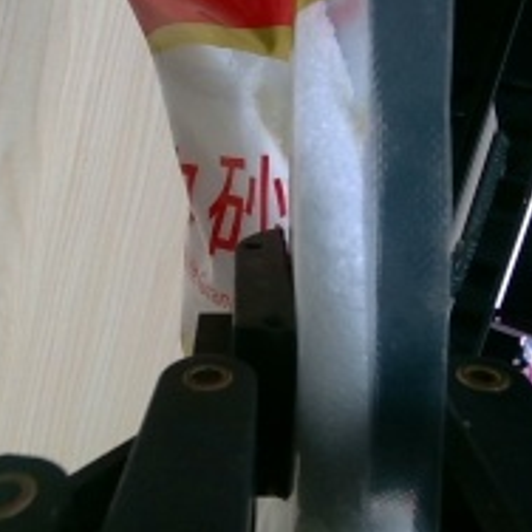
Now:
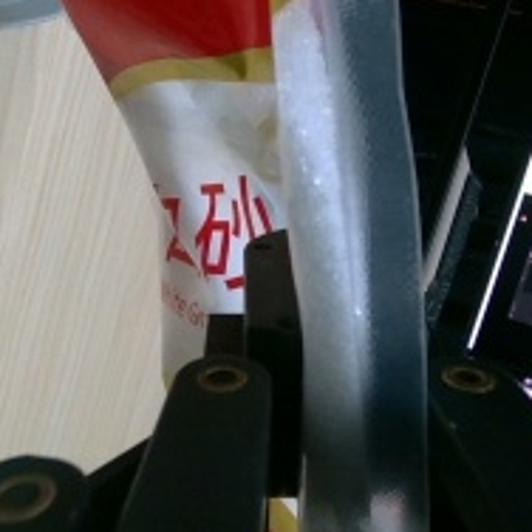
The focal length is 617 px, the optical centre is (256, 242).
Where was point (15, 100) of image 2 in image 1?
[51, 48]
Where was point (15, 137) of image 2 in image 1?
[52, 86]
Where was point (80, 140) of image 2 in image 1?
[116, 90]
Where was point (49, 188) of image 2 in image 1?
[86, 140]
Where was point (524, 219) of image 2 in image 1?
out of view
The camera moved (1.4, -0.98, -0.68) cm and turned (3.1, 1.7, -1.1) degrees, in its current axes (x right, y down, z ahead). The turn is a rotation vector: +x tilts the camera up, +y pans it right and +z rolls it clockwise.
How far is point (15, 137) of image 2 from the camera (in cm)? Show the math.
Match in image 1: (52, 86)
Lens distortion: small
With the camera's turn undone = (52, 86) rotated by (-3.1, -1.7, 1.1) degrees = (37, 116)
Parallax in x = 37 - 15 = 22 px
Pixels from centre = 37 - 256 = -219 px
Depth = (focal length · move right - pixels from centre · move ahead) / parallax = (617 · 1.4 - (-219) · (-0.68)) / 22 = (863.8 - 148.92) / 22 = 714.88 / 22 = 32.5 cm
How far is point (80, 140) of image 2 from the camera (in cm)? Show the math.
Match in image 1: (116, 90)
Lens distortion: small
With the camera's turn undone = (116, 90) rotated by (-3.1, -1.7, 1.1) degrees = (101, 121)
Parallax in x = 101 - 80 = 21 px
Pixels from centre = 101 - 256 = -155 px
Depth = (focal length · move right - pixels from centre · move ahead) / parallax = (617 · 1.4 - (-155) · (-0.68)) / 21 = (863.8 - 105.4) / 21 = 758.4 / 21 = 36.1 cm
